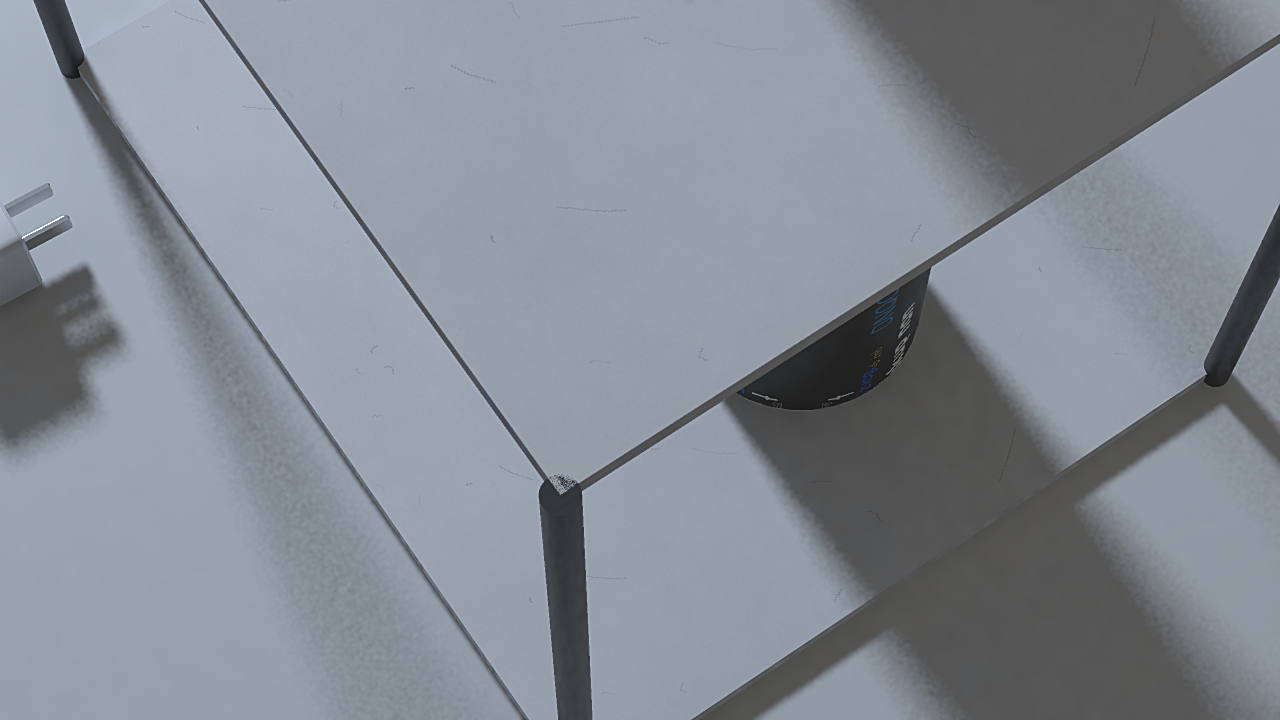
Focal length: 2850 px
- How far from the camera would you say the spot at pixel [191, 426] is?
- That's 0.859 m.
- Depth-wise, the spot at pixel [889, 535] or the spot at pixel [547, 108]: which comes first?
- The spot at pixel [547, 108] is nearer.
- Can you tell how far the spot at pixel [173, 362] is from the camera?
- I'd say 0.867 m.
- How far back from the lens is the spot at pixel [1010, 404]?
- Maybe 0.856 m.
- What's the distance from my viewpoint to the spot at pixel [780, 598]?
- It's roughly 0.832 m from the lens.
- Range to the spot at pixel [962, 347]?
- Approximately 0.863 m.
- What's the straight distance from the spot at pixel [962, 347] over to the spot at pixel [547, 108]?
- Best guess: 0.278 m.
